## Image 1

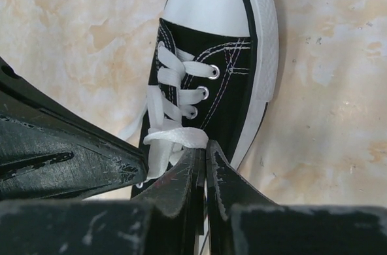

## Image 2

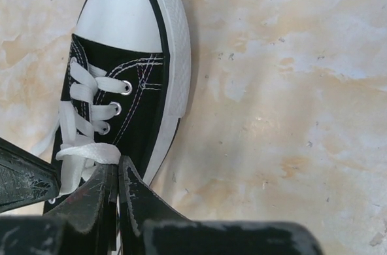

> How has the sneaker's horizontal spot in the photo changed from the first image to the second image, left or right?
Left.
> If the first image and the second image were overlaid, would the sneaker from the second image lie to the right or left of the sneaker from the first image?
Left.
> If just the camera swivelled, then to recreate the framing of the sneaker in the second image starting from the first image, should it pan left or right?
Right.
